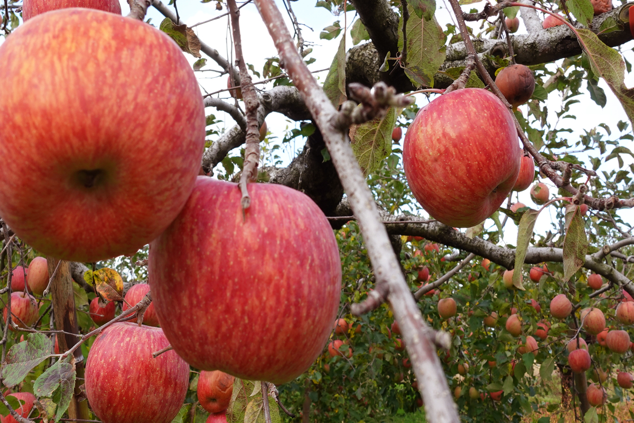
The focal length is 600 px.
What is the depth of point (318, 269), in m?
0.268
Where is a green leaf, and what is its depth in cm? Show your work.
Pixel: (523, 244)
Opposite edges: (515, 287), (530, 209)
Span in the image = √((530 - 515)² + (287 - 209)²) = 79 px
Actual span ≈ 5.5 cm
Distance = focal length · actual span / span in the image = 600 · 5.5 / 79 = 41.8 cm
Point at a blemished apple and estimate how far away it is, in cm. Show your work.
Pixel: (247, 281)
Opposite edges: (216, 180), (278, 384)
Span in the image = √((278 - 216)² + (384 - 180)²) = 213 px
Actual span ≈ 9.4 cm
Distance = focal length · actual span / span in the image = 600 · 9.4 / 213 = 26.5 cm
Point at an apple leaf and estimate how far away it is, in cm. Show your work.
Pixel: (422, 48)
Opposite edges: (410, 4), (425, 85)
Span in the image = √((425 - 410)² + (85 - 4)²) = 82 px
Actual span ≈ 5.9 cm
Distance = focal length · actual span / span in the image = 600 · 5.9 / 82 = 43.2 cm
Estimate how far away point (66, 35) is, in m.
0.239
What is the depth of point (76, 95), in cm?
23.0
